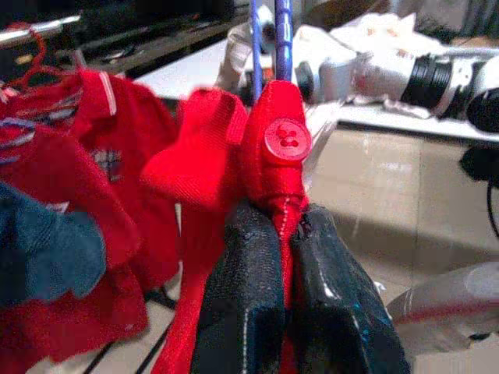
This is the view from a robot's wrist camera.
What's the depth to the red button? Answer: 0.081 metres
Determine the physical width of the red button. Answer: 0.012 metres
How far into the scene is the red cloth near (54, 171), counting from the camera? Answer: 0.530 metres
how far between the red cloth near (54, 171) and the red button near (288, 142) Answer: 0.566 metres
